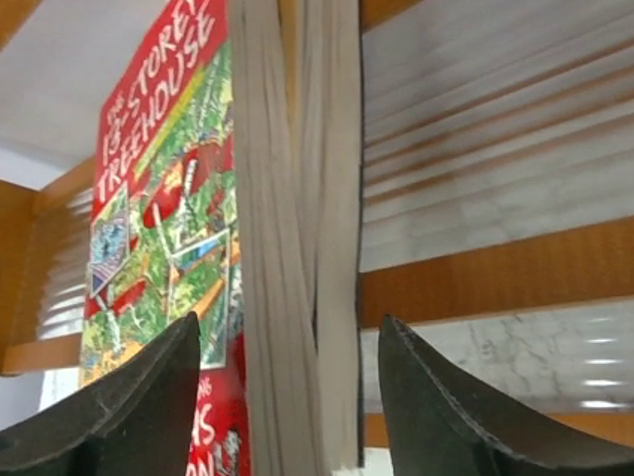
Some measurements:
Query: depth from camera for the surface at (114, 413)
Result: Roughly 8.6 cm
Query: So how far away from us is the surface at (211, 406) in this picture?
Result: Roughly 15.2 cm
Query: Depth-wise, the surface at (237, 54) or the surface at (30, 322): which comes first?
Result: The surface at (237, 54)
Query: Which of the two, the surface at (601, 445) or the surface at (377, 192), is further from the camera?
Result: The surface at (377, 192)
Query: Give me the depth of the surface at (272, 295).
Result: Roughly 15.7 cm
